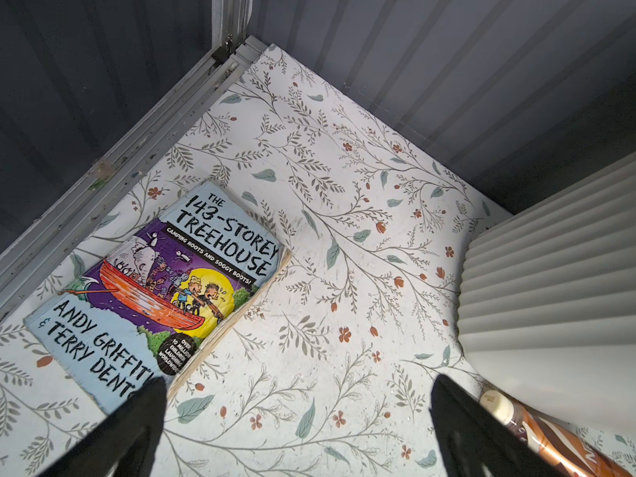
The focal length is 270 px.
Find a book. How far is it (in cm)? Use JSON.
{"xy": [126, 326], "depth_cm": 22.9}
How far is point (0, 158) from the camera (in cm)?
23.3
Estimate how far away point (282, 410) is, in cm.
26.7
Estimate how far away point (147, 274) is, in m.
0.249
